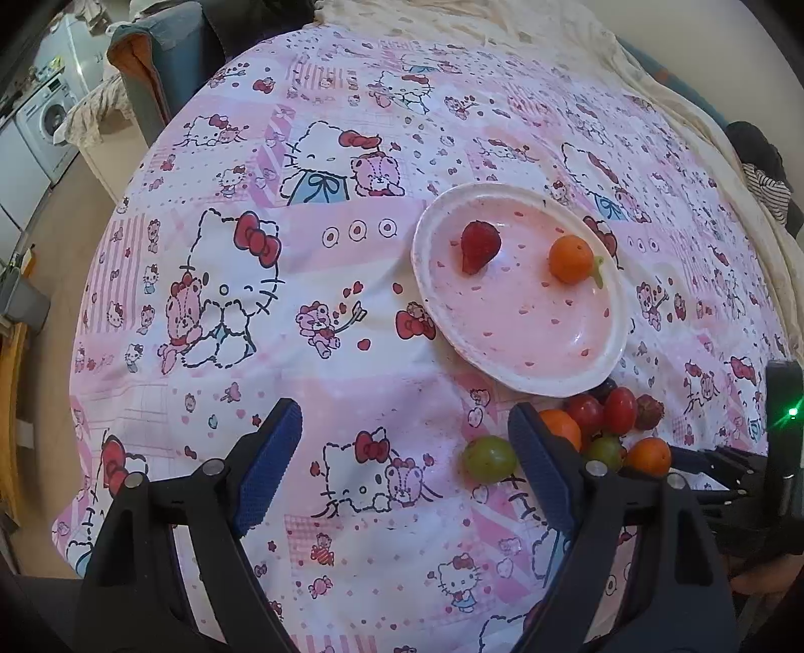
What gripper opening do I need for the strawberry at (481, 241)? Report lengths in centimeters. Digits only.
3.1
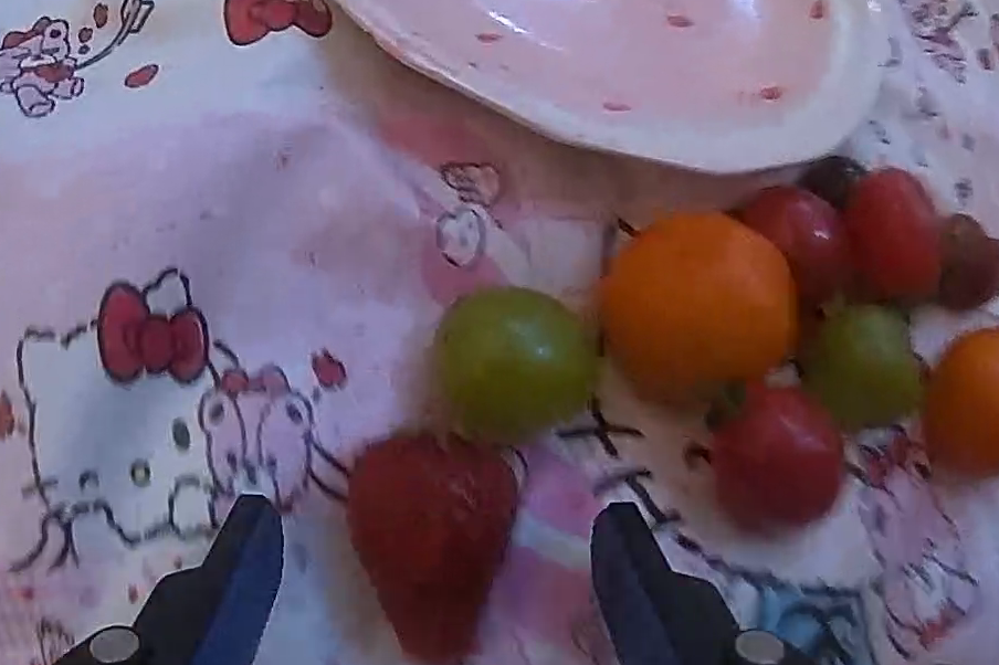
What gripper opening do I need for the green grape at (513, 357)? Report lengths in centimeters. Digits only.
3.2
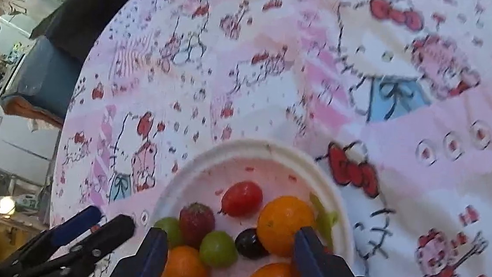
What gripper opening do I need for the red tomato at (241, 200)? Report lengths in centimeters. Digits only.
3.4
